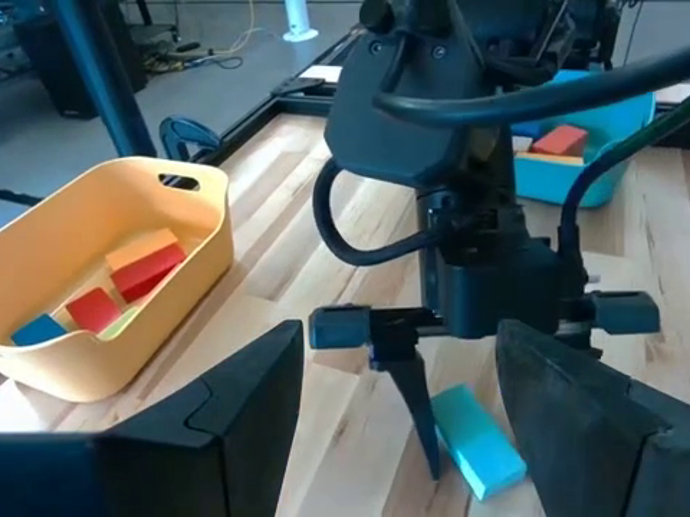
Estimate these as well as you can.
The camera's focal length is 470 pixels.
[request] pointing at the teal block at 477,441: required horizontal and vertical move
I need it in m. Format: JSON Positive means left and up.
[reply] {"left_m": -0.054, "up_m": -0.128}
